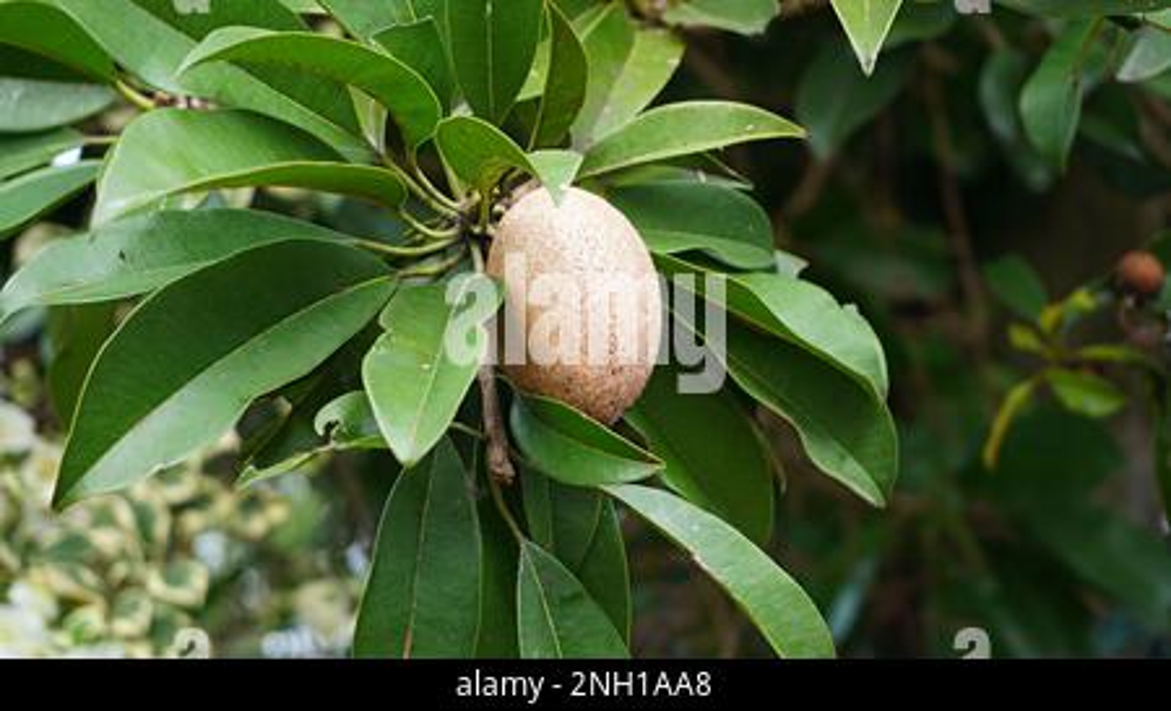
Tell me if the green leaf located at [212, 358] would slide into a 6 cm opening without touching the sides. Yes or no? yes
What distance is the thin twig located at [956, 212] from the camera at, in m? 1.298 m
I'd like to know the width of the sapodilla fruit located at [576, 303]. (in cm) 4.3 cm
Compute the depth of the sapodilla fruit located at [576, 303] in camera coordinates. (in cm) 70.8 cm
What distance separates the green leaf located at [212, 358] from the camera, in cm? 72.3 cm
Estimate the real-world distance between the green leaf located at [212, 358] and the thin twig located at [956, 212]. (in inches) 25.5 in
